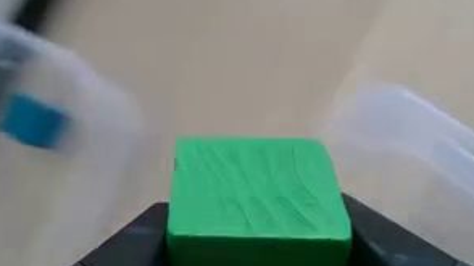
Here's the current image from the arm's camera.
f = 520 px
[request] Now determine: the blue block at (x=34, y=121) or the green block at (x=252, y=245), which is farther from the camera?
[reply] The blue block.
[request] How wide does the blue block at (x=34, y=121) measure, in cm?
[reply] Somewhere near 4.4 centimetres.
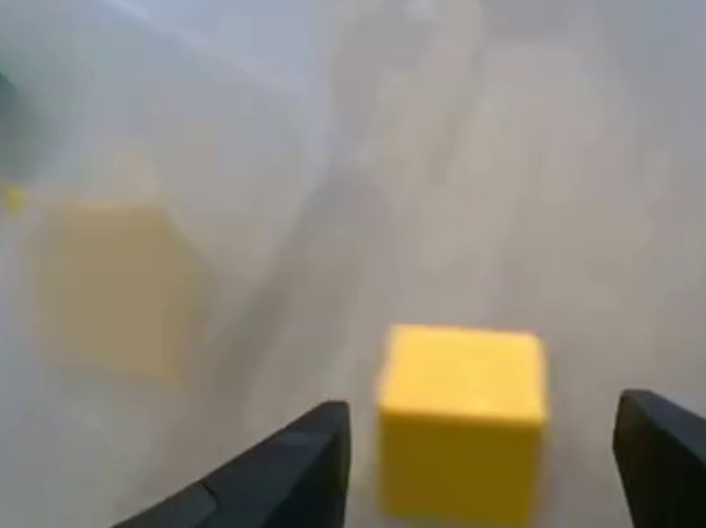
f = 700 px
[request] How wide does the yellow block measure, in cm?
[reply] Somewhere near 2.9 centimetres.
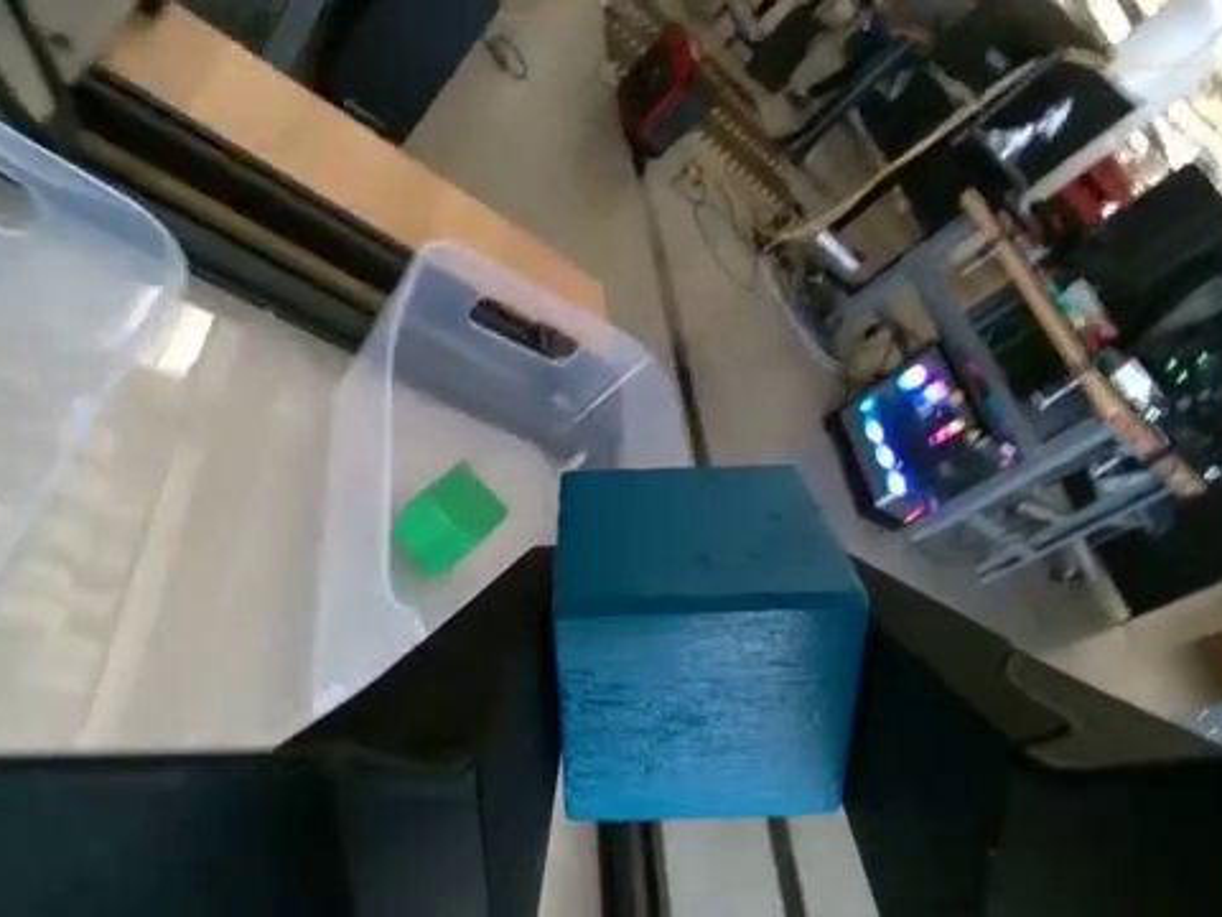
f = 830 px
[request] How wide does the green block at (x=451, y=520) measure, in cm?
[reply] Somewhere near 3.1 centimetres.
